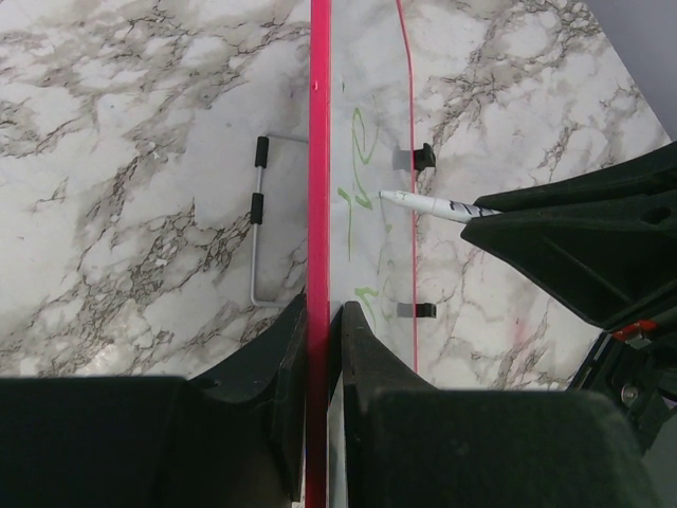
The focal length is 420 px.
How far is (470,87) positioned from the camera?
469mm

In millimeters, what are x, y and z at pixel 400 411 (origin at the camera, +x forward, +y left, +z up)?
(32, -5, -12)

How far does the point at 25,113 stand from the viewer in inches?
11.78

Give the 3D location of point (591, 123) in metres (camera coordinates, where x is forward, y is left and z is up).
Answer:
(0.545, -0.333, 0.180)

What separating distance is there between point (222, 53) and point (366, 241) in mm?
271

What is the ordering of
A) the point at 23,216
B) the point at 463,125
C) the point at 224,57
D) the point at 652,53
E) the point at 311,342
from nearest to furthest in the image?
the point at 311,342 < the point at 23,216 < the point at 224,57 < the point at 463,125 < the point at 652,53

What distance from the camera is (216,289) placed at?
0.339m

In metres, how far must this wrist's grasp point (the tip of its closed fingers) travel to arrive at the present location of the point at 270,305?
0.214

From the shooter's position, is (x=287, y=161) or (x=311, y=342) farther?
(x=287, y=161)

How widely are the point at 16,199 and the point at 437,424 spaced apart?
14.09 inches

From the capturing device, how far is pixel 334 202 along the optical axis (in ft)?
0.446

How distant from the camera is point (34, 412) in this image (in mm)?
32

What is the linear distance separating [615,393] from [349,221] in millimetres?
511

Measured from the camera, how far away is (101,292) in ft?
1.006

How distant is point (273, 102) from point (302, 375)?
1.050 ft

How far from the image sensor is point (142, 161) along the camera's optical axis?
327 millimetres

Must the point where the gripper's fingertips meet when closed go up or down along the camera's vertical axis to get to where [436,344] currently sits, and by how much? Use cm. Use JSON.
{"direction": "down", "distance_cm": 6.7}

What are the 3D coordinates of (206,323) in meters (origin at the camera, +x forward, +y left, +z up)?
(0.333, 0.108, -0.052)

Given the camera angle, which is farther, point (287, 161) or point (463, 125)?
point (463, 125)

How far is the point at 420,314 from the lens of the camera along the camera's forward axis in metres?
0.397

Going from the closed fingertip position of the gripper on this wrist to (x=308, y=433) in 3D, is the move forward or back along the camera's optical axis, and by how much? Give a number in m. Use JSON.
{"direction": "back", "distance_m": 0.039}

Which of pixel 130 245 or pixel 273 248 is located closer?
pixel 130 245

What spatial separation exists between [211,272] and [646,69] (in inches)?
26.12

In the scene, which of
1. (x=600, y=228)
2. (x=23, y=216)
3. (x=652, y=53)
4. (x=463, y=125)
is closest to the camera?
(x=600, y=228)

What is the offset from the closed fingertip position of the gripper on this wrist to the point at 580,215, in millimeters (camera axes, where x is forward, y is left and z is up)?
(25, -108, 37)

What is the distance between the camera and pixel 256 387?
72 mm

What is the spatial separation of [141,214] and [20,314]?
0.349 feet
